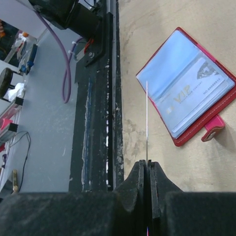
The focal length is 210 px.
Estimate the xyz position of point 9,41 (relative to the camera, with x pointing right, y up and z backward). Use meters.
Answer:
(-0.805, 0.573, -1.735)

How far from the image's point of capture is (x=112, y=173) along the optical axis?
0.350 meters

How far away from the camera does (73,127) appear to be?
1.569ft

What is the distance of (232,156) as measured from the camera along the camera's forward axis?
7.94 inches

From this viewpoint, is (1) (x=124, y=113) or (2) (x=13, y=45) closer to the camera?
(1) (x=124, y=113)

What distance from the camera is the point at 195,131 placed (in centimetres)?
24.0

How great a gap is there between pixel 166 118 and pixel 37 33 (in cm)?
89.8

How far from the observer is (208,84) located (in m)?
0.236

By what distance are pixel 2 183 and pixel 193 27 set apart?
73.5 cm

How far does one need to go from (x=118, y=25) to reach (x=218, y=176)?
0.398 meters

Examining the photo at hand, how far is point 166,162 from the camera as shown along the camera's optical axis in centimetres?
26.5

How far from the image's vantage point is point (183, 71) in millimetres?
276

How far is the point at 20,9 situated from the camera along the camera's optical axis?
897mm

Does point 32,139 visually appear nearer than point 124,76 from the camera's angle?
No

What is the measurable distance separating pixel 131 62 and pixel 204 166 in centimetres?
24.4

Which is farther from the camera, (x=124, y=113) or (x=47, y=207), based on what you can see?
(x=124, y=113)

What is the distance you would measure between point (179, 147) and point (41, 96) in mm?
562

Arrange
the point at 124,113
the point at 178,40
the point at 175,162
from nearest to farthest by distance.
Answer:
the point at 175,162 < the point at 178,40 < the point at 124,113

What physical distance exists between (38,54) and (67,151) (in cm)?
57.9

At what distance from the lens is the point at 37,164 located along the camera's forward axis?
1.876ft

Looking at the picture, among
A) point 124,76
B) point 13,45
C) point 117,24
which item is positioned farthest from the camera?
point 13,45

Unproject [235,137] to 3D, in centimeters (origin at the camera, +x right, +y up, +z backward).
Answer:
(12.1, -2.0, -20.4)

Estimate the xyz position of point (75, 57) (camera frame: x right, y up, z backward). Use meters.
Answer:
(-0.112, 0.162, -0.596)
